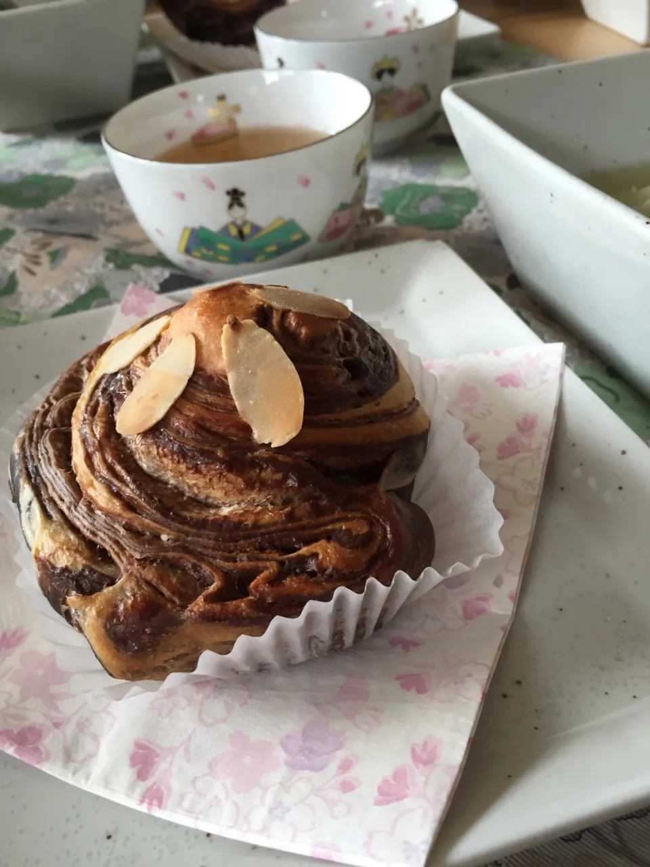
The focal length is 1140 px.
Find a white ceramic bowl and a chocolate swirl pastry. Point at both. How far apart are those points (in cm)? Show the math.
White ceramic bowl: pixel (245, 189), depth: about 32.2 cm
Chocolate swirl pastry: pixel (222, 473), depth: about 24.2 cm
Gap across the image: about 7.7 cm
Depth gap = 32.2 - 24.2 = 8.0 cm
Distance = sqrt(gap across the image^2 + depth gap^2) = sqrt(7.7^2 + 8.0^2) = 11.1 cm
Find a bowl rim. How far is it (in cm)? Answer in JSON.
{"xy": [223, 78], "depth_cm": 37.3}
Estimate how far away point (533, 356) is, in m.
0.293
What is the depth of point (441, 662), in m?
0.245
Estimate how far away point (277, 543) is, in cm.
24.0
